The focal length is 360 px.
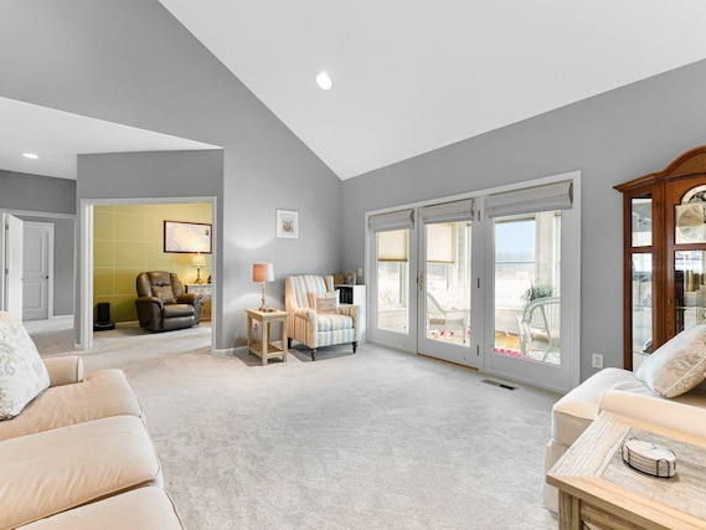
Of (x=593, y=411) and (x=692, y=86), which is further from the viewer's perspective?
(x=692, y=86)

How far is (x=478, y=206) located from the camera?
3917 millimetres

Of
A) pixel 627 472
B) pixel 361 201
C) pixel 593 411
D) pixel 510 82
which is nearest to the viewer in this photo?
pixel 627 472

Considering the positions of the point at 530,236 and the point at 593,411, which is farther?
the point at 530,236

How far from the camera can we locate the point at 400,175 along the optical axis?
15.7 ft

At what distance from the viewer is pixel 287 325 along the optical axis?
451 cm

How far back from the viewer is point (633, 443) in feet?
3.65

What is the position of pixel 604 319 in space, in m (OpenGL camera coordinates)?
(2.06, -0.45, -3.04)

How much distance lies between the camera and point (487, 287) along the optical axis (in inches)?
152

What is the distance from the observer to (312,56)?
3737mm

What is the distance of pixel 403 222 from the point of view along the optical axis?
4714 mm

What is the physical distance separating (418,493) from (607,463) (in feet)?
3.39

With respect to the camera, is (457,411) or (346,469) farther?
(457,411)

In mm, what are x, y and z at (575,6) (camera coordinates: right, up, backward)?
(1506, 1759, -2504)

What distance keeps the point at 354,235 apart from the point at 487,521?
4.23m

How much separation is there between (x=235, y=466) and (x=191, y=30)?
4.64 metres

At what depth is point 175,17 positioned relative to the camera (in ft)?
13.3

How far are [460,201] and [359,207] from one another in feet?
5.83

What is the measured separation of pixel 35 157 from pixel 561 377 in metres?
6.70

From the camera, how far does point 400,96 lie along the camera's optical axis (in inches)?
148

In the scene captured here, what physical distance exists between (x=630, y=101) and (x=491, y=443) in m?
2.78

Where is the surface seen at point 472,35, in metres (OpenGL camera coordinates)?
(0.96, 1.86, -2.93)

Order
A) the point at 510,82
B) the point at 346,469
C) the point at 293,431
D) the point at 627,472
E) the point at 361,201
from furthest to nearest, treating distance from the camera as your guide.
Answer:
1. the point at 361,201
2. the point at 510,82
3. the point at 293,431
4. the point at 346,469
5. the point at 627,472
